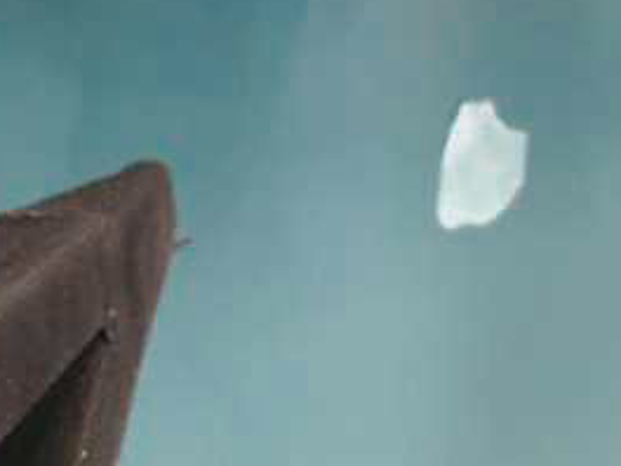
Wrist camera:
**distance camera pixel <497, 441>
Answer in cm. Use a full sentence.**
In this image, the depth of pixel <497, 441> is roughly 20.7cm.

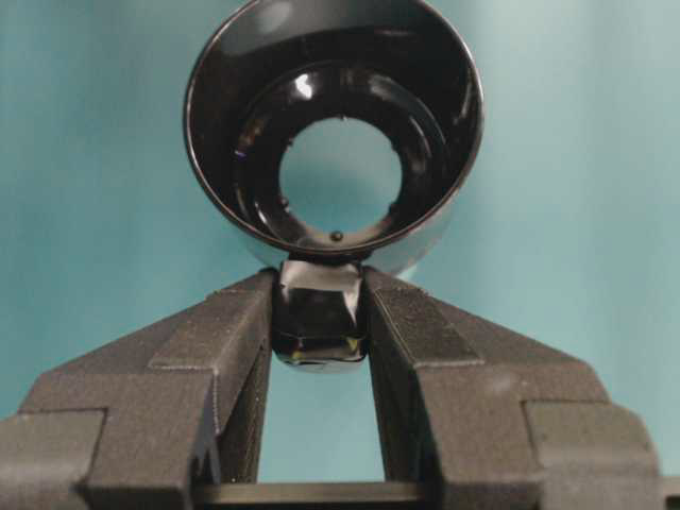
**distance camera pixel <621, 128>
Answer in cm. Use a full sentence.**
In this image, the depth of pixel <621, 128> is roughly 24.8cm.

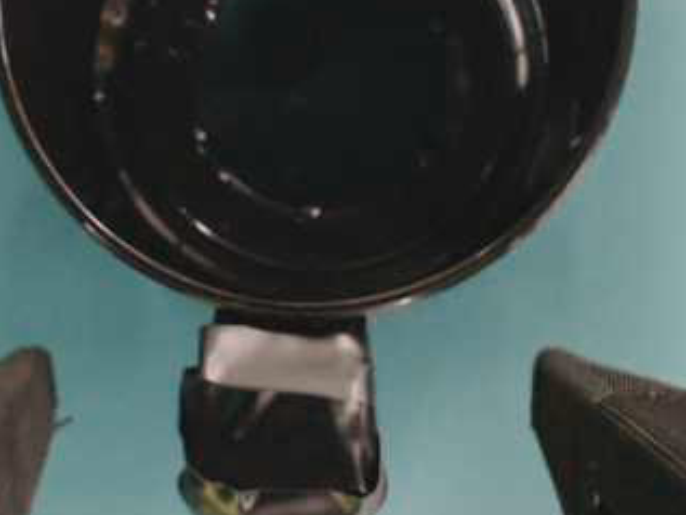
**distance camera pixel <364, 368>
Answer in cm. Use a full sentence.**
In this image, the depth of pixel <364, 368> is roughly 14.9cm.

